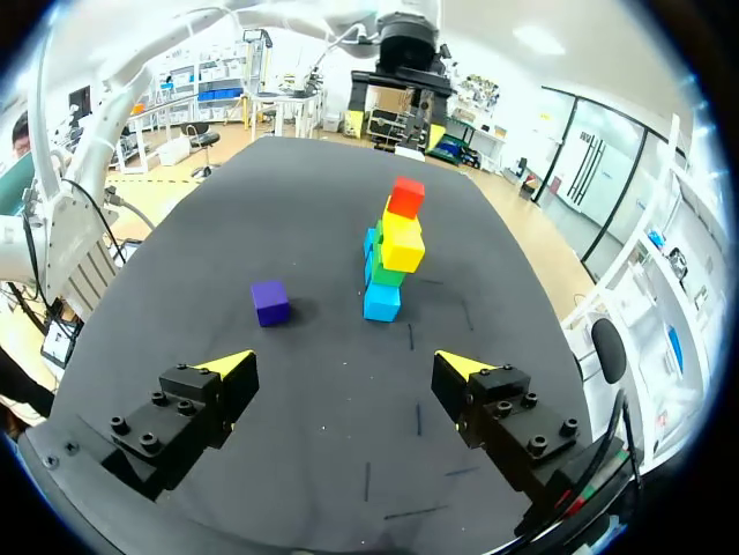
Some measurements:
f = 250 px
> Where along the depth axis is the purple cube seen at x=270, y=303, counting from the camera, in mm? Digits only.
207
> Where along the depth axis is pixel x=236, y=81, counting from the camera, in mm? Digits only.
2834
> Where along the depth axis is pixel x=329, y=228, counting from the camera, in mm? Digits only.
352
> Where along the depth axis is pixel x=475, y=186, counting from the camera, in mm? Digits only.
645
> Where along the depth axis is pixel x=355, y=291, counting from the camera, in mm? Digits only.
275
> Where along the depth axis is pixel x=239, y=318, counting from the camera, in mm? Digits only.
221
